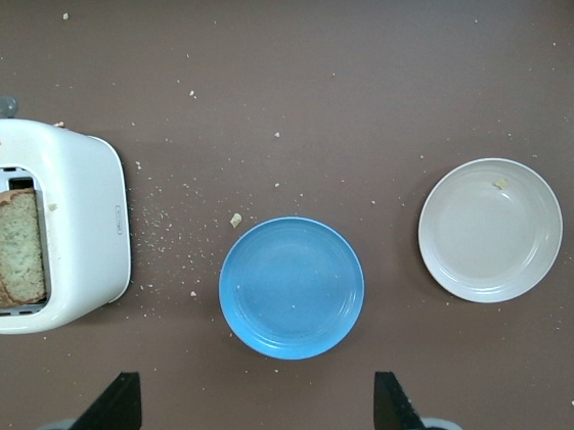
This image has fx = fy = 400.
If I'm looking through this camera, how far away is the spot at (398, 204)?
55.5 cm
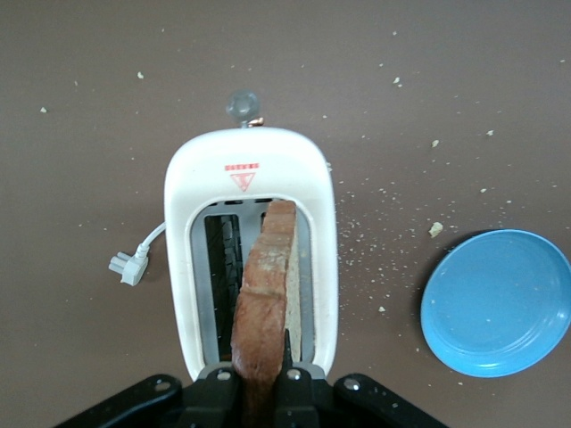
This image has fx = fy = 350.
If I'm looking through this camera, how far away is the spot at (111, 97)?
38.1 cm
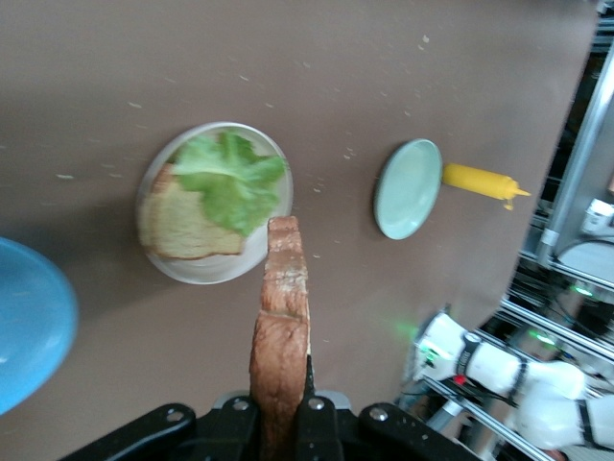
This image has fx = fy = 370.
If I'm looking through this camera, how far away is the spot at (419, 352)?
107.6 cm
